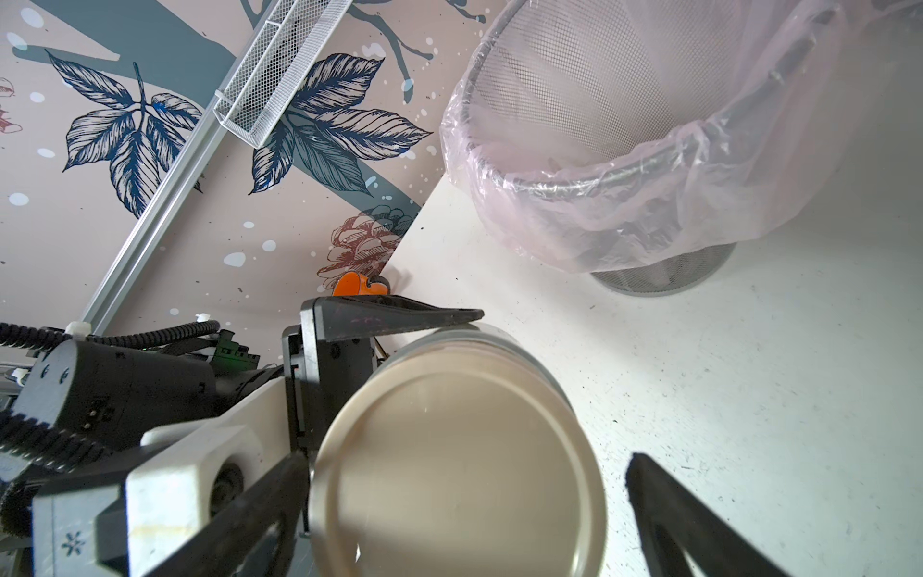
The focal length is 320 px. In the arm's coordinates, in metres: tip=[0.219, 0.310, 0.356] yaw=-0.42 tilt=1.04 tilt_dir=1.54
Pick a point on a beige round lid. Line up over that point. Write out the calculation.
Beige round lid: pixel (456, 483)
Where the gripper would land: (465, 469)
Gap right in the image ≈ 0.000 m
Gap up in the image ≈ -0.003 m
Image right, in the arm's axes = (cos(yaw), sin(yaw)) = (cos(-0.42), sin(-0.42)) = (0.913, -0.408)
Image up, in the arm's axes = (-sin(yaw), cos(yaw)) = (0.408, 0.913)
Move = gap right × image right + gap up × image up = 0.000 × (0.913, -0.408) + (-0.003) × (0.408, 0.913) = (-0.001, -0.003) m
Goal = tip + move = (0.219, 0.310) + (-0.001, -0.003) = (0.218, 0.307) m
Length of the move = √((-0.001)² + (-0.003)²) = 0.003 m
Lined up already (within 0.02 m)? 0.003 < 0.02, so yes
